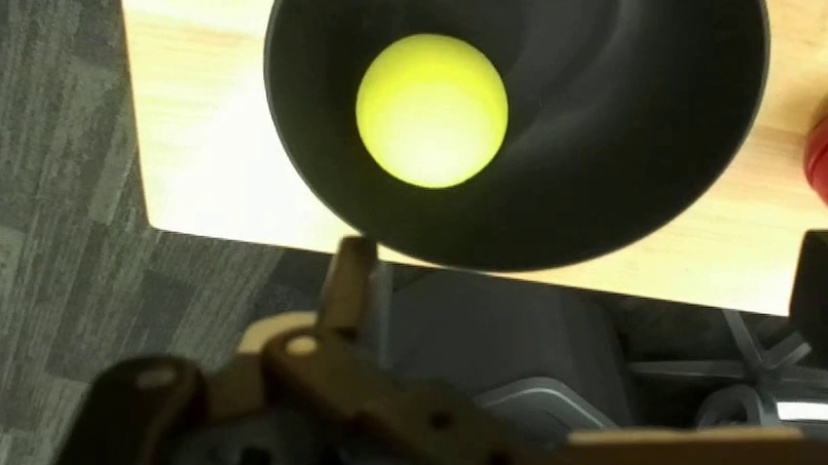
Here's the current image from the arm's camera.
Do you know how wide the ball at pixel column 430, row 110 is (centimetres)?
About 5.5 cm across.
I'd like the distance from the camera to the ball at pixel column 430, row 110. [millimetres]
It's roughly 263 mm from the lens.
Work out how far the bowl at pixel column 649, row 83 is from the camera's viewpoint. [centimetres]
Close to 29.9 cm.
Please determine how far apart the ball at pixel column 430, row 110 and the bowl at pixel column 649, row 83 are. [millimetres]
Roughly 93 mm.
